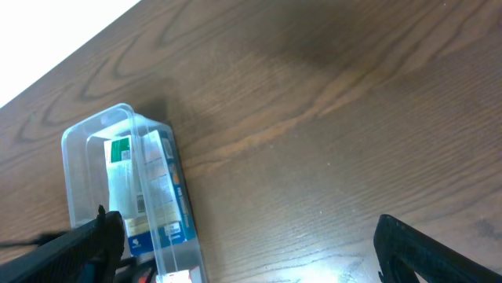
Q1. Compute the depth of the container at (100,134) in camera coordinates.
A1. 0.388m

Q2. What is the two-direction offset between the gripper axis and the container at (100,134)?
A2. Left by 0.230m, down by 0.081m

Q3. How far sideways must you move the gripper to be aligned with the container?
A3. Left by 0.230m

